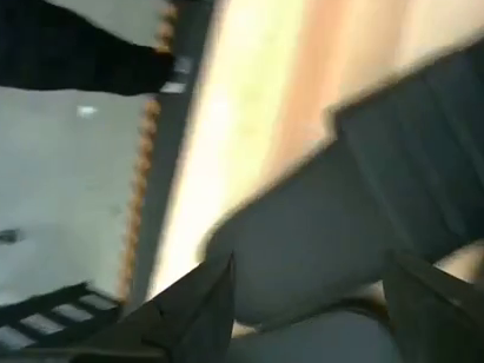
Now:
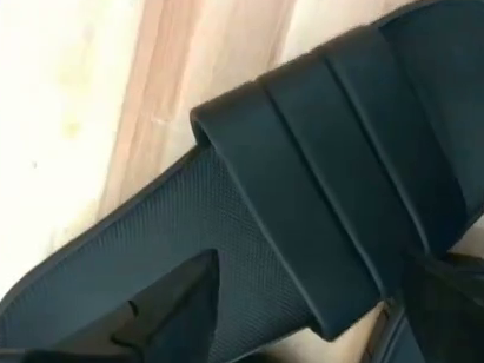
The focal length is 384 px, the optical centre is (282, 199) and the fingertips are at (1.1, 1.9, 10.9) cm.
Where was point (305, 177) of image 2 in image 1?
[407, 163]
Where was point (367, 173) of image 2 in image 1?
[453, 155]
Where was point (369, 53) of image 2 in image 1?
[457, 72]
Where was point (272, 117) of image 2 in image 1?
[388, 117]
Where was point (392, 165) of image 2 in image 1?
[473, 149]
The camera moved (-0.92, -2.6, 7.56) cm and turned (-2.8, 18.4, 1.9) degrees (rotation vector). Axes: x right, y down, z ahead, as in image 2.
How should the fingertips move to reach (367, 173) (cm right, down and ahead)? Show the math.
Same point in image 1: (453, 155)
Lens distortion: small
With the camera's turn undone = (453, 155) rotated by (2.8, -18.4, -1.9) degrees = (319, 137)
Shift in x = 319 - 367 = -48 px
Pixels from centre = 319 - 282 = 37 px
Depth = (focal length * move right - pixels from centre * move ahead) / shift = (384 * (-0.92) - 37 * 7.56) / (-48) = (-353.28 - 279.72) / (-48) = -633 / (-48) = 13.2 cm
Right of the camera = (x - centre x) * depth / focal length = (367 - 282) * 13.2 / 384 = 2.9 cm
Down from the camera = (y - centre y) * depth / focal length = (173 - 199) * 13.2 / 384 = -0.9 cm
From the fingertips = (right, down, depth) - fingertips = (2.9, -0.9, 13.2) - (1.1, 1.9, 10.9) = (1.8, -2.8, 2.3) cm
Is that point where the fingertips would close? no
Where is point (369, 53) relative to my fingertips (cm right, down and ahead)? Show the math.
Same point in image 1: (457, 72)
Lens distortion: small
With the camera's turn undone = (457, 72) rotated by (2.8, -18.4, -1.9) degrees = (321, 59)
Shift in x = 321 - 369 = -48 px
Pixels from centre = 321 - 282 = 39 px
Depth = (focal length * move right - pixels from centre * move ahead) / shift = (384 * (-0.92) - 39 * 7.56) / (-48) = (-353.28 - 294.84) / (-48) = -648.12 / (-48) = 13.5 cm
Right of the camera = (x - centre x) * depth / focal length = (369 - 282) * 13.5 / 384 = 3.1 cm
Down from the camera = (y - centre y) * depth / focal length = (53 - 199) * 13.5 / 384 = -5.1 cm
From the fingertips = (right, down, depth) - fingertips = (3.1, -5.1, 13.5) - (1.1, 1.9, 10.9) = (2.0, -7.0, 2.6) cm
Is that point where the fingertips would close? no
